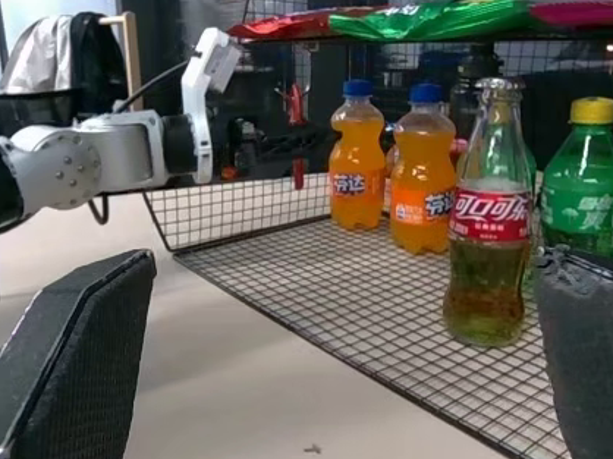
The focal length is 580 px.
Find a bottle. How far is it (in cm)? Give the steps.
Location: (489, 229)
Edge pixels: (481, 345), (503, 79)
Size in pixels = √((503 - 481)² + (345 - 79)²) = 267 px
True size ≈ 17.5 cm
Depth = focal length · true size / size in pixels = 580 · 17.5 / 267 = 38.0 cm
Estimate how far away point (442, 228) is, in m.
0.54
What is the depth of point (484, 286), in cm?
38.0
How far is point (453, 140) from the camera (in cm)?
53.1
